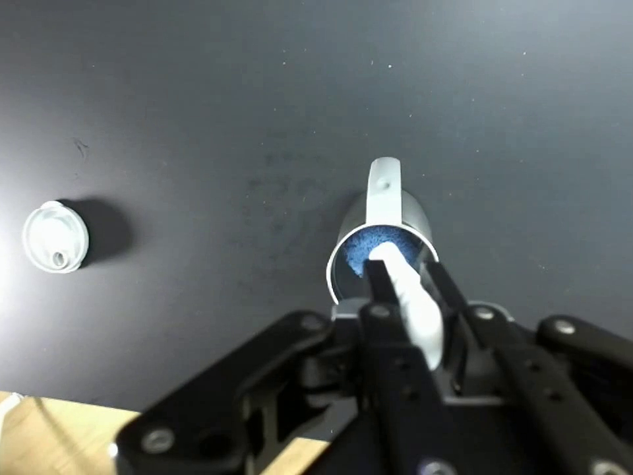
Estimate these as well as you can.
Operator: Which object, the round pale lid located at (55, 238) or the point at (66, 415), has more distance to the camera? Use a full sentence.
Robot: Given the round pale lid located at (55, 238) and the point at (66, 415), the farther one from the lens is the point at (66, 415).
